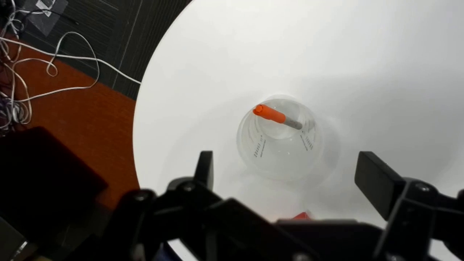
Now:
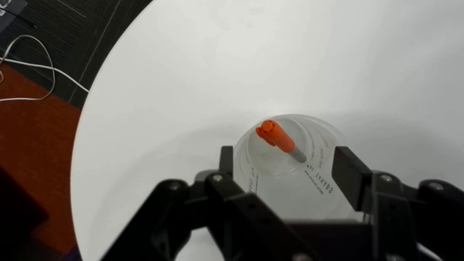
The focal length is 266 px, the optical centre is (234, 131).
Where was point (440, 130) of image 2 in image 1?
[411, 94]
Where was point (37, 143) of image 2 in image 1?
[91, 125]
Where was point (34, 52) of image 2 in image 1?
[79, 46]
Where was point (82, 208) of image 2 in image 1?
[145, 170]
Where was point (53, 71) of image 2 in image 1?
[97, 62]
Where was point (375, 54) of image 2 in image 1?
[354, 38]
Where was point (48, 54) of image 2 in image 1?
[90, 47]
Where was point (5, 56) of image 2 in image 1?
[57, 52]
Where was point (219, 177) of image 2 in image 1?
on the gripper
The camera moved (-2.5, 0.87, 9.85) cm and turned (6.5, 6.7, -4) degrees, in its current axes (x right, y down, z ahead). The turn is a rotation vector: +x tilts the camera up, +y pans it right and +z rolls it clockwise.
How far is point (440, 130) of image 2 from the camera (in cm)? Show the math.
In image 1: (411, 94)
Lens distortion: small
With the camera's turn undone = (411, 94) rotated by (-6.5, -6.7, 4) degrees = (369, 136)
Shift in x = 369 − 440 = -71 px
Pixels from centre = 369 − 234 = 135 px
Depth = (focal length × move right − pixels from centre × move ahead) ÷ shift = (266 × (-2.5) − 135 × 9.85) ÷ (-71) = (-665 − 1329.75) ÷ (-71) = -1994.75 ÷ (-71) = 28.1 cm
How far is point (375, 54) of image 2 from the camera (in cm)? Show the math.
In image 1: (354, 38)
Lens distortion: small
With the camera's turn undone = (354, 38) rotated by (-6.5, -6.7, 4) degrees = (320, 81)
Shift in x = 320 − 375 = -55 px
Pixels from centre = 320 − 234 = 86 px
Depth = (focal length × move right − pixels from centre × move ahead) ÷ shift = (266 × (-2.5) − 86 × 9.85) ÷ (-55) = (-665 − 847.1) ÷ (-55) = -1512.1 ÷ (-55) = 27.5 cm
